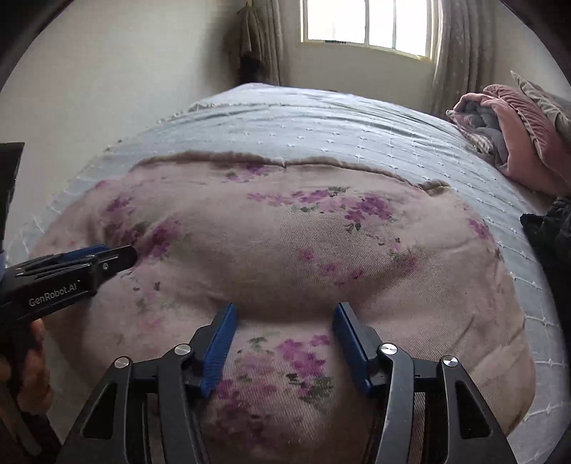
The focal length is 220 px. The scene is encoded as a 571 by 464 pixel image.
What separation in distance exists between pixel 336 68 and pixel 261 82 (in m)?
0.80

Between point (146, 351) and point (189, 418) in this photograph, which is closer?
point (189, 418)

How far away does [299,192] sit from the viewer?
20.2 centimetres

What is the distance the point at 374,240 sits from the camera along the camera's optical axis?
0.15 m

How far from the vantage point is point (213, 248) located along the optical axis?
14.7 centimetres

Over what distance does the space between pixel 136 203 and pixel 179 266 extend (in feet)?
0.41

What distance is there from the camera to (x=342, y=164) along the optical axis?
0.25 m

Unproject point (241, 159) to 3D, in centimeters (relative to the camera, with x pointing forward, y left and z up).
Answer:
(26.6, 5.8, 11.9)

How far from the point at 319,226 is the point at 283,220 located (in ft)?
0.09

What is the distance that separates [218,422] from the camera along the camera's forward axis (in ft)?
0.24

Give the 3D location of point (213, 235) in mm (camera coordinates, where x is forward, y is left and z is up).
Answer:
(154, 53, 11)

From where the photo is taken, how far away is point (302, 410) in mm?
77

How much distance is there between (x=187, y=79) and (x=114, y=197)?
6.229 ft

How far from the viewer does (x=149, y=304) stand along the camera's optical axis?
0.12 meters

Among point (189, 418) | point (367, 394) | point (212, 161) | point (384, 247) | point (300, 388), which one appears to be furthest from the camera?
point (212, 161)

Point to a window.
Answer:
[363,25]

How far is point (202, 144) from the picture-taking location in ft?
1.58

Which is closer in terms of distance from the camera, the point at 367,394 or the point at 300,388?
the point at 367,394
